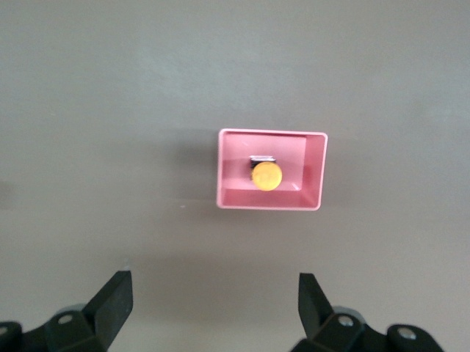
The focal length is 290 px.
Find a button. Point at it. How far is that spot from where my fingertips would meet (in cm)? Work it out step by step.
Where the fingertips would meet: at (218, 280), depth: about 16.4 cm
Button: at (265, 175), depth: about 37.6 cm
Forward = object depth - fingertip depth = 37.6 - 16.4 = 21.2 cm
Right of the fingertips: about 4.9 cm
Down from the fingertips: about -6.2 cm
Distance = sqrt(forward^2 + right^2 + down^2) = sqrt(21.2^2 + 4.9^2 + (-6.2)^2) = 22.6 cm
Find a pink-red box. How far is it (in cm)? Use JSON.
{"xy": [236, 174], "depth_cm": 45.5}
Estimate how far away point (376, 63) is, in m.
0.43
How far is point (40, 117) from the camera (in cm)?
42.3
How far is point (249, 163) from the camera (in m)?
0.45
